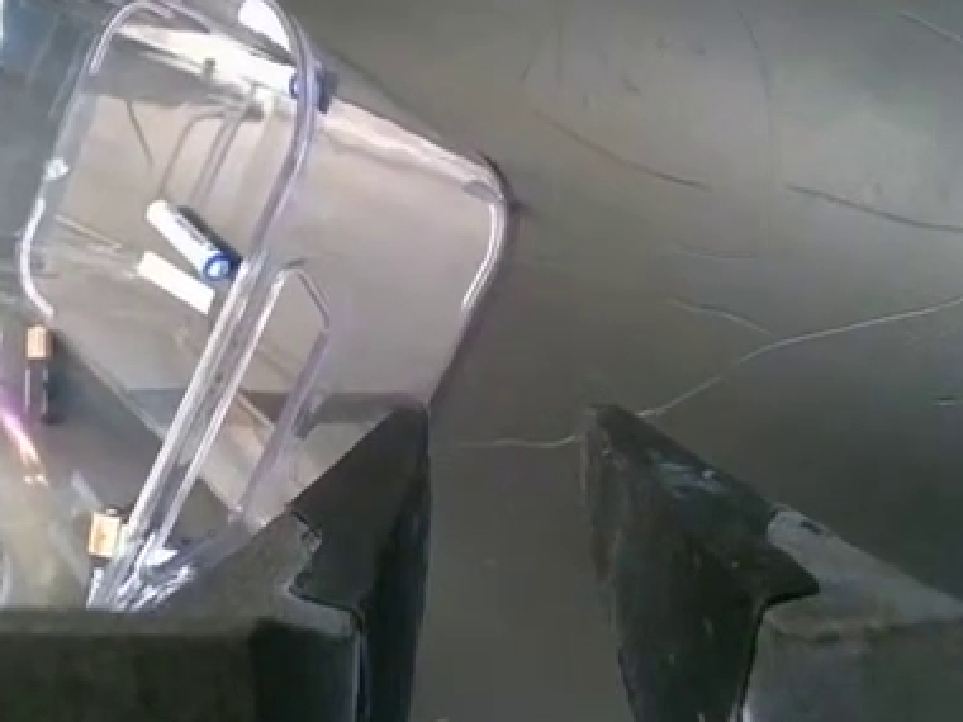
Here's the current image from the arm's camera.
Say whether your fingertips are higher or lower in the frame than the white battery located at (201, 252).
lower
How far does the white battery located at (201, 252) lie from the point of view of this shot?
0.301 m
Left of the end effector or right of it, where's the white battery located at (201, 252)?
left
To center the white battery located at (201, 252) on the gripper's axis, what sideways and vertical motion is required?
0.092 m left, then 0.031 m down
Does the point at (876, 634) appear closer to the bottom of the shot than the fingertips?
yes
